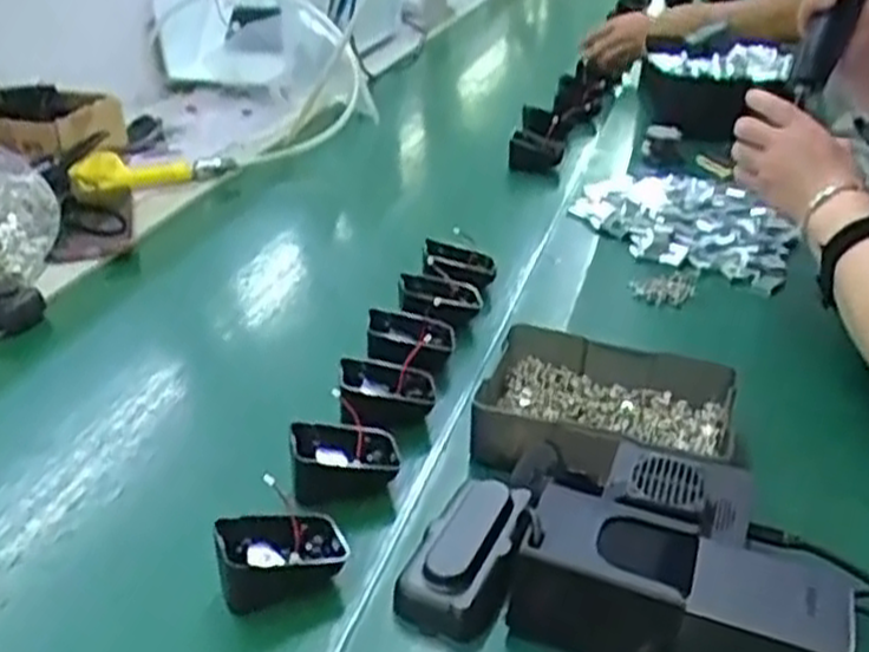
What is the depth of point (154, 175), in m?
1.04
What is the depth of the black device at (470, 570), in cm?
50.3
